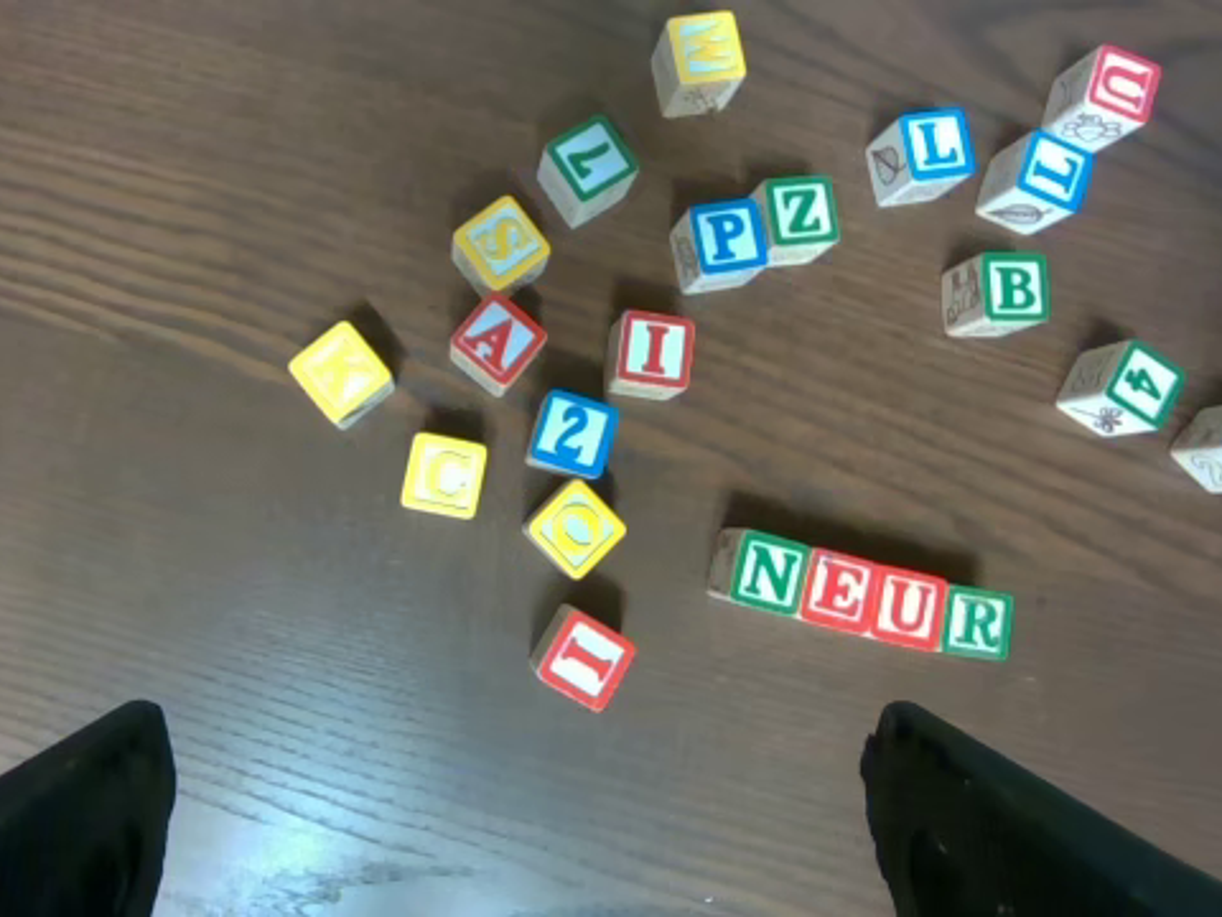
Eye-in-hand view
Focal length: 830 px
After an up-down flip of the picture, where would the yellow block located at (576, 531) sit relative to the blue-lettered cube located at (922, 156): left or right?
Left.
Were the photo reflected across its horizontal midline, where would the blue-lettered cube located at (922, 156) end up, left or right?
Right.
